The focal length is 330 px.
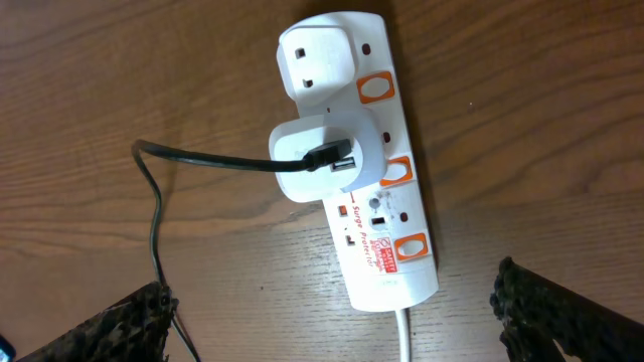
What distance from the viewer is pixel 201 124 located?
0.271 meters

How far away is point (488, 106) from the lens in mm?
208

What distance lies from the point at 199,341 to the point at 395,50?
337 mm

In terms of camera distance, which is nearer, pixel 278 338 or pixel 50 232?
pixel 278 338

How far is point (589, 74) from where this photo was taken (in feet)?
0.623

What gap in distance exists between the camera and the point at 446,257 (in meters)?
0.242

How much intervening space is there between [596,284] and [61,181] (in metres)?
0.475

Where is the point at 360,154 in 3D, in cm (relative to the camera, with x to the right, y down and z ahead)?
(2.3, -1.4, 17.8)

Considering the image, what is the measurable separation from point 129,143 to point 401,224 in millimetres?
251

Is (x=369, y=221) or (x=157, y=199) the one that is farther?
(x=157, y=199)

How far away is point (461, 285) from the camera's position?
0.245 m

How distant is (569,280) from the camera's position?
22.2 centimetres

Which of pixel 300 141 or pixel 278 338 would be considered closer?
pixel 300 141

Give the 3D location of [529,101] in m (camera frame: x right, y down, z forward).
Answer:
(0.131, -0.049, 0.201)

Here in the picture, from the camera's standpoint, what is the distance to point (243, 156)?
26.8 cm

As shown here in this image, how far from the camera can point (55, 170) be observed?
0.335 m

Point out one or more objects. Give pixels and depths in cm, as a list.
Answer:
- switch (399, 173): 21.1 cm

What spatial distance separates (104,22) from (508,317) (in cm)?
34.0
